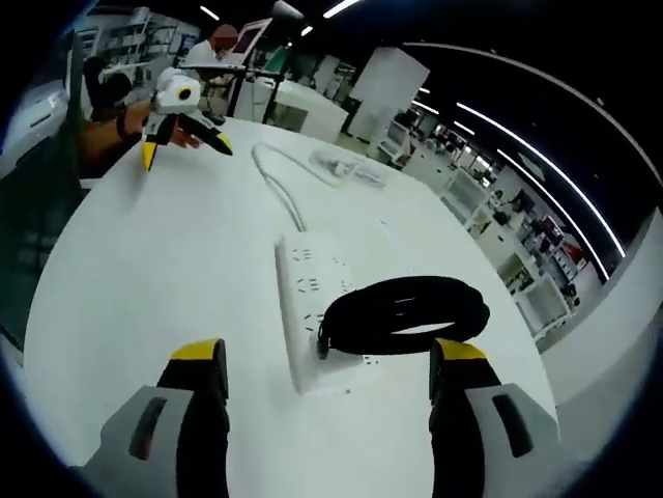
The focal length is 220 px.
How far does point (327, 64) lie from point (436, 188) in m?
4.458

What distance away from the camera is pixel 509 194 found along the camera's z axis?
3492mm

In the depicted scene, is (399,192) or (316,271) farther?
(399,192)

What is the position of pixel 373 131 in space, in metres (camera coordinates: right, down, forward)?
(0.922, -2.505, 4.158)

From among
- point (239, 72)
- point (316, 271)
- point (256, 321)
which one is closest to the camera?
point (256, 321)

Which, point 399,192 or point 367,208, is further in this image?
point 399,192

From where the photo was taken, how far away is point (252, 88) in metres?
1.478

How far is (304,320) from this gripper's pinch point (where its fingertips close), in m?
0.089

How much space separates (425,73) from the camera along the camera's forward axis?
3.238 meters

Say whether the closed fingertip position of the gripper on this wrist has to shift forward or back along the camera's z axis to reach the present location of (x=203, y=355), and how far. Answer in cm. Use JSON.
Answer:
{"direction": "back", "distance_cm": 4.7}

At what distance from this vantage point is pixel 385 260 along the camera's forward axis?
1.294 ft

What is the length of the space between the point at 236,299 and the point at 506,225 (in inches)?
120.44

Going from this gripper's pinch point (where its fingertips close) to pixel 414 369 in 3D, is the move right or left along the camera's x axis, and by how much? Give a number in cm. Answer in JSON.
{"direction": "right", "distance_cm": 10.4}

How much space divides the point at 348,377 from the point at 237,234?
0.226 meters

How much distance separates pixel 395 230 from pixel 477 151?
17.124ft

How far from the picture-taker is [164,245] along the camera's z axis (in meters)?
0.217

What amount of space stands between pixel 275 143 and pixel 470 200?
6.914 ft

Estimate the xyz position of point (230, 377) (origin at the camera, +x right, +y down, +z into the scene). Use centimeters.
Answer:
(-9.2, 11.9, 16.3)

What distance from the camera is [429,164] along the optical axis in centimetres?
246.5

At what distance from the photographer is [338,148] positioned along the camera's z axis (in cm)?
77.8

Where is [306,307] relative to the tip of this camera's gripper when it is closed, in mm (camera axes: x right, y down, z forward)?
(-36, 5, 90)

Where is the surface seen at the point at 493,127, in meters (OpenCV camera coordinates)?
(3.640, -2.707, 3.306)

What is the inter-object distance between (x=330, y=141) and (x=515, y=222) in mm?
2967

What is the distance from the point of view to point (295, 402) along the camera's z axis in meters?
0.172

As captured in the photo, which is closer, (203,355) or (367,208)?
(203,355)

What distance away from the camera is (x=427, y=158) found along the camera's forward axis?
249.4cm

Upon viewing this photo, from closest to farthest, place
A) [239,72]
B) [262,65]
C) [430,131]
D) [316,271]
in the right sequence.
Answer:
[316,271]
[239,72]
[262,65]
[430,131]
